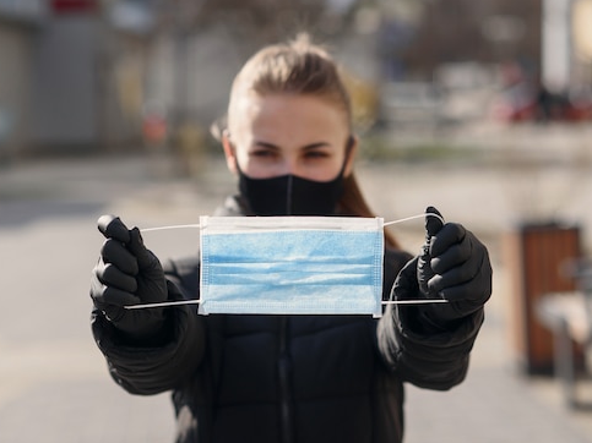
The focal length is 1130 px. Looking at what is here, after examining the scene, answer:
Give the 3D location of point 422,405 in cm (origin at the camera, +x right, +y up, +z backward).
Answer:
(74, -108, -670)

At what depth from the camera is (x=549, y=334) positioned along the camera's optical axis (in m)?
7.27

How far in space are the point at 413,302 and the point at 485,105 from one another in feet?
216

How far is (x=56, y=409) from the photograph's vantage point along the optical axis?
6664mm

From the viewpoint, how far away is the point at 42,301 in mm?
9945

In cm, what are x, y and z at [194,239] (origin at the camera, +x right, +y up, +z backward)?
(-126, -22, -1407)

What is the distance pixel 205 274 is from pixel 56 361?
19.7 ft

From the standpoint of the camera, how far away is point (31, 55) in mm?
30369

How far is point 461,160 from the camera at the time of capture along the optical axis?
2821 centimetres

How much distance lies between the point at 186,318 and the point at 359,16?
2689 cm

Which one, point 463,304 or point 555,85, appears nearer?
point 463,304

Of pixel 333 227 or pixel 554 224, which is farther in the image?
pixel 554 224

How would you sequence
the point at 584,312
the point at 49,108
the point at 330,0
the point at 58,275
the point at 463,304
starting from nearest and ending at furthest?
1. the point at 463,304
2. the point at 584,312
3. the point at 58,275
4. the point at 330,0
5. the point at 49,108

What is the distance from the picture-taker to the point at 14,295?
10.3 metres

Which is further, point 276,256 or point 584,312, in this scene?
point 584,312

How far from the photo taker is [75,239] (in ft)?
45.7

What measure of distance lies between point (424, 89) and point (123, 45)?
23.7 meters

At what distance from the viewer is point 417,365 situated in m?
2.22

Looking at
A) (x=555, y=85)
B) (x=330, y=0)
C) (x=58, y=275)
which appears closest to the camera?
(x=58, y=275)

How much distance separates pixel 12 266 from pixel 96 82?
19.7 meters

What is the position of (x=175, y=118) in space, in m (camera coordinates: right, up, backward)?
(-4.03, 3.47, -37.91)

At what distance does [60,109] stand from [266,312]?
29.8 m

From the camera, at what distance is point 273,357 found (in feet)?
7.86
